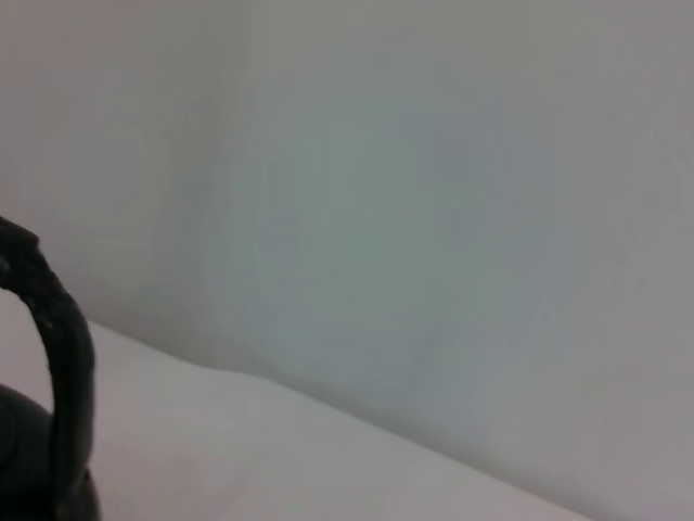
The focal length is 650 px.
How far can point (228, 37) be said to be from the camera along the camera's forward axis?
1.419 ft

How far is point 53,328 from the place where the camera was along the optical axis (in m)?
0.181

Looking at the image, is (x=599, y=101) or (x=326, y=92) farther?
(x=326, y=92)

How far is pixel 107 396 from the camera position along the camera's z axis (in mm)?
380

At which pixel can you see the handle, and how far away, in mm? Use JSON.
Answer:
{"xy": [60, 347], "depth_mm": 182}

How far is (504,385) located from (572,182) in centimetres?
13.3

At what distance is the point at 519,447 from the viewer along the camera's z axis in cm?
42.3

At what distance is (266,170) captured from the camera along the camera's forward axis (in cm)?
44.2

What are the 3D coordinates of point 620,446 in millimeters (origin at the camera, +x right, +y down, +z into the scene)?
(163, 113, 405)

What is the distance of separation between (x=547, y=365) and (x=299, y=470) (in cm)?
16.4

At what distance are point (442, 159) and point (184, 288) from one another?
21.1 cm

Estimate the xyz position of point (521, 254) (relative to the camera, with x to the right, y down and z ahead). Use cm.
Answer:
(10.1, -0.5, 39.7)

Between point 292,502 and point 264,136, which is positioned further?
point 264,136

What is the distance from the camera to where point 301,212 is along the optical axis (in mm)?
439

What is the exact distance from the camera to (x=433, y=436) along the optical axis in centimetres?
43.9

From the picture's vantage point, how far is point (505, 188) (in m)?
0.391

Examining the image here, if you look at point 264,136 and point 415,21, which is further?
point 264,136

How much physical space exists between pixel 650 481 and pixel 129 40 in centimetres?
44.4
